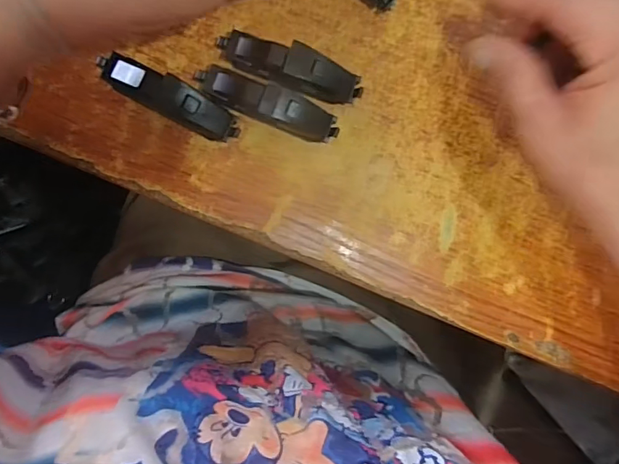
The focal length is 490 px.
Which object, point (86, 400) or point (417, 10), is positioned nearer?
point (86, 400)

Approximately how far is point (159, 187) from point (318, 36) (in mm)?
125

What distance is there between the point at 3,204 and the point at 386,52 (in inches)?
21.77

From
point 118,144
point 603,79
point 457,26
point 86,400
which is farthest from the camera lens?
point 457,26

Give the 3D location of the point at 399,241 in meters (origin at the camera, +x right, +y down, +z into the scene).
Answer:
(0.053, 0.006, 0.301)

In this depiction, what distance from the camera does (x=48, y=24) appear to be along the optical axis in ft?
0.584

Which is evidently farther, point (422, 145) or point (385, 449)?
point (422, 145)

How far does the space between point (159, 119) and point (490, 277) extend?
0.218 metres

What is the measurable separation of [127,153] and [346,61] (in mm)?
135

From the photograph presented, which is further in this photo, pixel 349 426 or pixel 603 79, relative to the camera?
pixel 349 426

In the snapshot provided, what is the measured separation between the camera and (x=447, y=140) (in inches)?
11.84

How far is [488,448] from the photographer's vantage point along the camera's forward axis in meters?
0.296

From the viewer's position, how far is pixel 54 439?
0.728 feet

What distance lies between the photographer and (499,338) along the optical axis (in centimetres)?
31.6

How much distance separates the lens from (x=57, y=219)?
622mm

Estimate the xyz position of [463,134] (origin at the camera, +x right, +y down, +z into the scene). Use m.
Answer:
(0.090, -0.058, 0.303)

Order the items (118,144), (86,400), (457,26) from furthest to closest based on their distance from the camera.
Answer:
(457,26) > (118,144) > (86,400)

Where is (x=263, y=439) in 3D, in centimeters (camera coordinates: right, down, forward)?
(-2.2, 9.9, 23.3)

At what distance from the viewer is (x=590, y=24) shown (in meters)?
0.219

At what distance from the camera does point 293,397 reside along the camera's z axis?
263mm

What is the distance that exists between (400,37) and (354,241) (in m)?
0.120

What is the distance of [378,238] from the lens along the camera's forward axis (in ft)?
0.981

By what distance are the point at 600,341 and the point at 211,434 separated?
25.2cm
